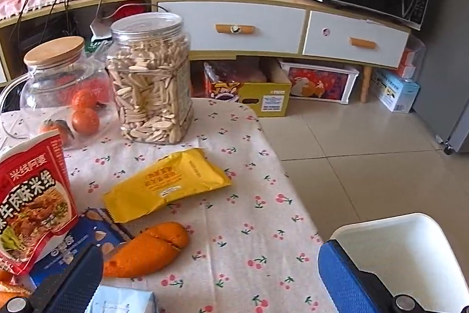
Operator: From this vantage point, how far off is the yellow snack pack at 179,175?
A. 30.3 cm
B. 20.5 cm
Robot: A
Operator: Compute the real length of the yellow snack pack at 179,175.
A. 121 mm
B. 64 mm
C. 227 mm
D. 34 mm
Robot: A
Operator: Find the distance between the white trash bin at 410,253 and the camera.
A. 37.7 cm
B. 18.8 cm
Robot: A
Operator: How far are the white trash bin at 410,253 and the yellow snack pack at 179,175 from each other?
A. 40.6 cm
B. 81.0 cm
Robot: A
